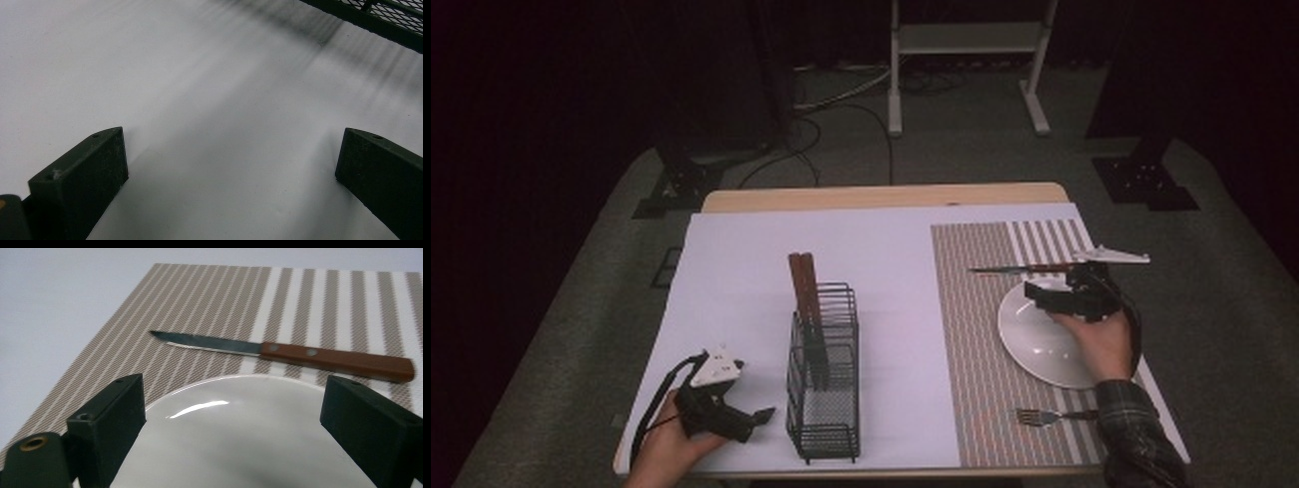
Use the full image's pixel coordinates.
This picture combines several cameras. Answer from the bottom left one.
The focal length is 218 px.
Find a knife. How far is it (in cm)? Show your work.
Position in the image: (284, 350)
Edges: (156, 338), (415, 372)
Apparent size = sqrt((415 - 156)**2 + (372 - 338)**2) = 261 px
Real size ~ 19.3 cm
Distance = focal length * real size / apparent size = 218 * 19.3 / 261 = 16.1 cm
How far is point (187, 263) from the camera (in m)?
0.271
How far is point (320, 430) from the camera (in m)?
0.131
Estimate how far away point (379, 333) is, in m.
0.171
